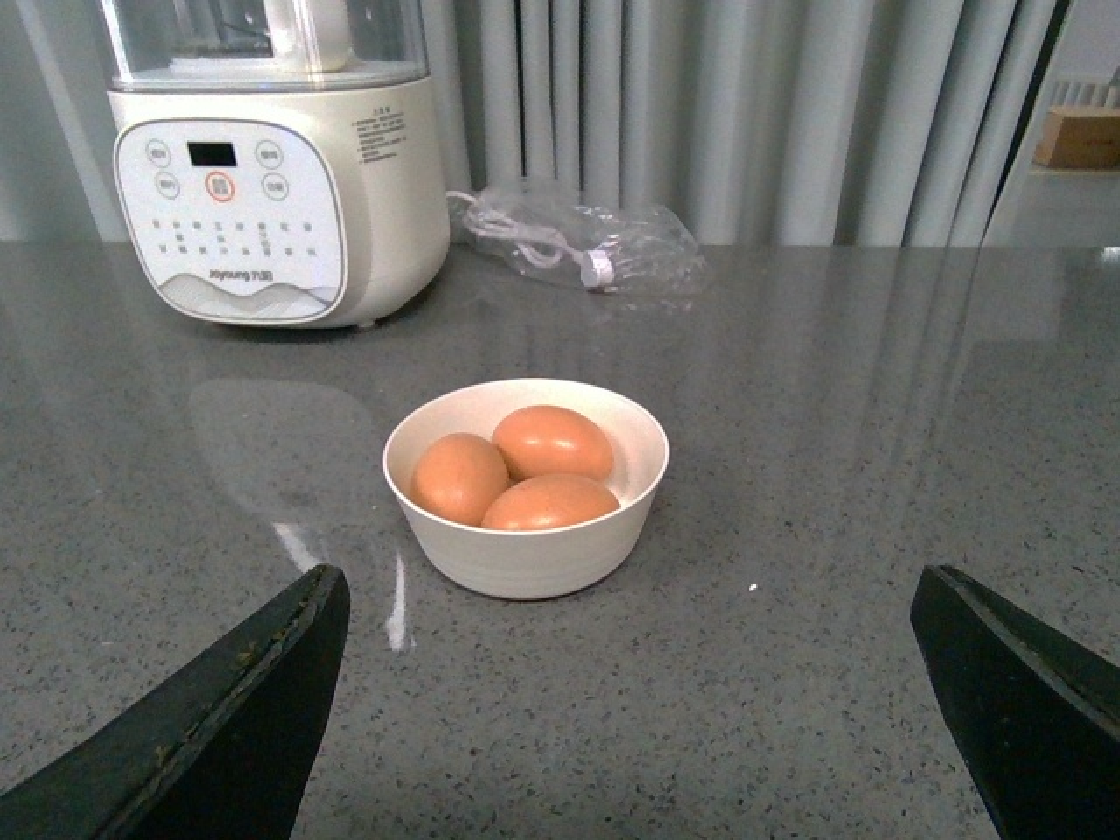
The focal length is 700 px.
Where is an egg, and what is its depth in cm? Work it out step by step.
Pixel: (543, 503)
Edges: (488, 510), (611, 492)
Size in the image = √((611 − 488)² + (510 − 492)²) = 124 px
Physical size ≈ 4.9 cm
Distance = focal length × physical size ÷ size in the image = 700 × 4.9 ÷ 124 = 27.7 cm
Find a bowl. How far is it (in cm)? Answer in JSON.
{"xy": [503, 564], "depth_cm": 25.8}
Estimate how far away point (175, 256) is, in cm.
46.5
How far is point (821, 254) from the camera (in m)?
0.686
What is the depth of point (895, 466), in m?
0.362
